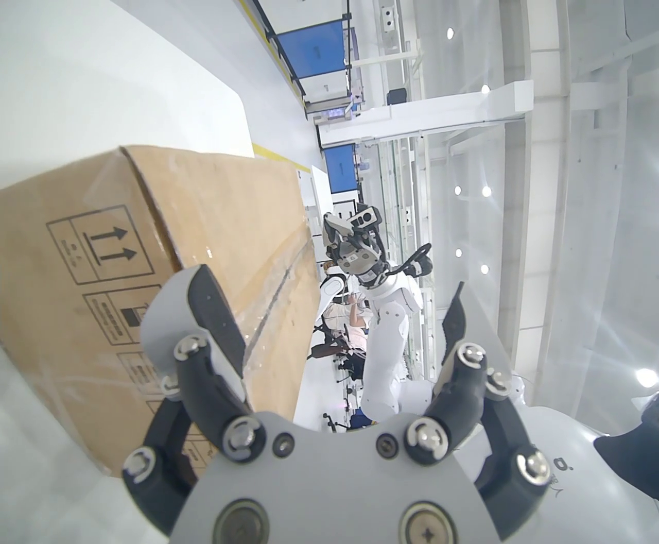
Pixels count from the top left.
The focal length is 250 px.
[INFO] less depth (the heavy white beam at 443,114 vs the cardboard box): The cardboard box
[INFO] width (the heavy white beam at 443,114): 0.6 metres
[INFO] distance between the heavy white beam at 443,114 and the cardboard box at 92,235: 5.7 metres
[INFO] the heavy white beam at 443,114 span: 3.9 metres
